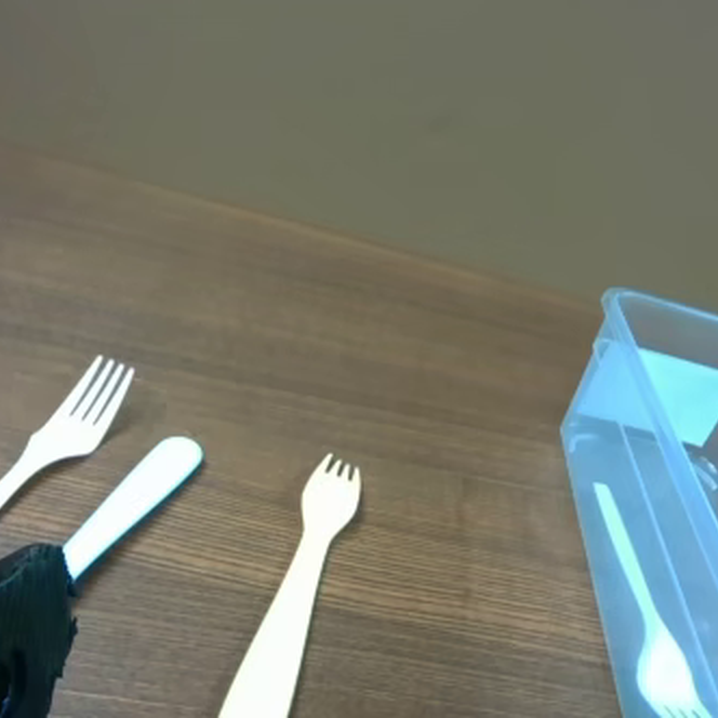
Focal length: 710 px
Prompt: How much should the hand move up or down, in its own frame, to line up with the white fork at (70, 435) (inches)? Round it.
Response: 5 in down

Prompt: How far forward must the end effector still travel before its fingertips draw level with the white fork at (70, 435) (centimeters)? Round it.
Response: 20 cm

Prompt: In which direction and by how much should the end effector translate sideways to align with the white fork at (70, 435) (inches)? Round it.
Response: 6 in left

